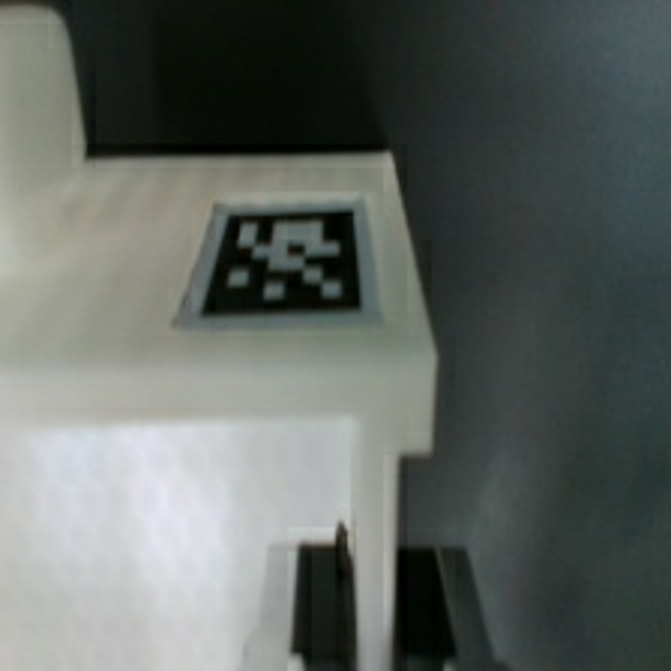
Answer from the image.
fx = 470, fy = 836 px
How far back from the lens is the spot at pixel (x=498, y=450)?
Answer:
10.9 cm from the camera.
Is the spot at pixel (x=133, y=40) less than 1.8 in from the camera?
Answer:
No.
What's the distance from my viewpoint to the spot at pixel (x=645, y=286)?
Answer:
The camera is 9.7 cm from the spot at pixel (x=645, y=286).
